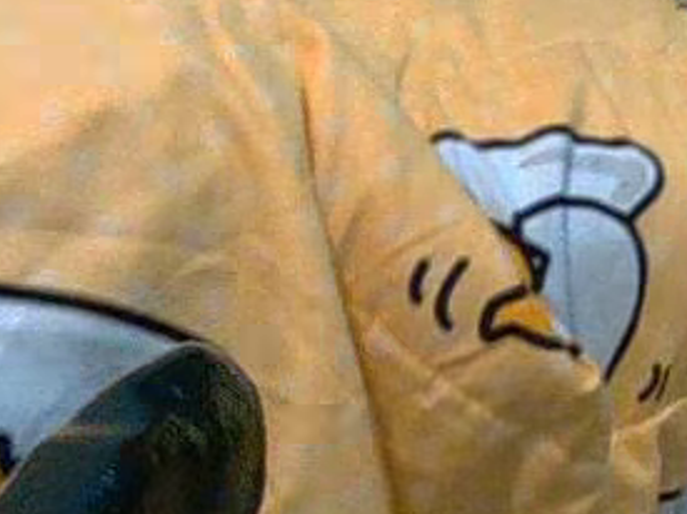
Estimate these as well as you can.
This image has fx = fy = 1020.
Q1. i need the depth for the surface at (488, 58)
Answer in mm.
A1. About 561 mm.

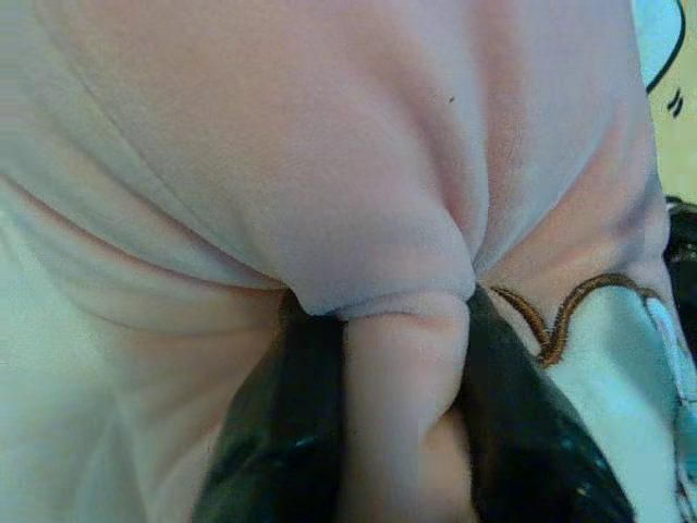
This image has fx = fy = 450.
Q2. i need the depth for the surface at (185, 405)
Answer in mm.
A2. About 101 mm.

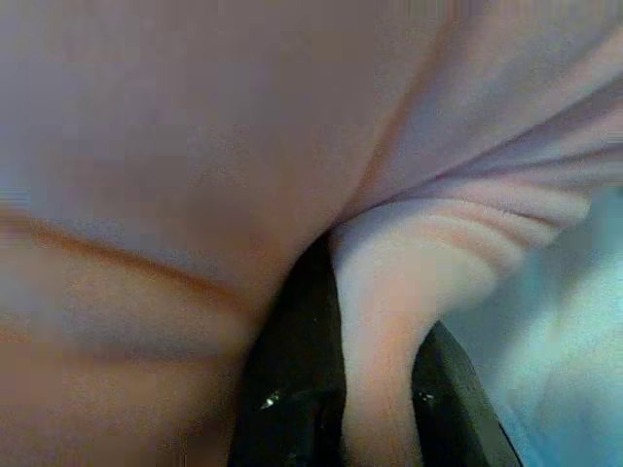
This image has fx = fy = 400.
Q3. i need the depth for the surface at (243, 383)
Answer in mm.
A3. About 61 mm.

